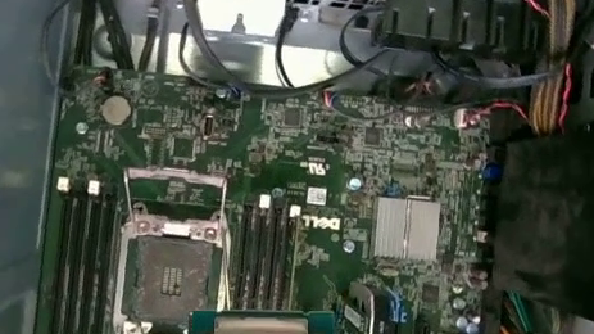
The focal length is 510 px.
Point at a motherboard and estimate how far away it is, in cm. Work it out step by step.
Position in the image: (198, 198)
Opposite edges: (45, 245), (485, 280)
Apparent size = √((485 - 45)² + (280 - 245)²) = 441 px
True size ≈ 30.6 cm
Depth = focal length × true size / apparent size = 510 × 30.6 / 441 = 35.4 cm
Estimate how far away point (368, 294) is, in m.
0.297
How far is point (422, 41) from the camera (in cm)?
29.7
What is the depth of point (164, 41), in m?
0.375
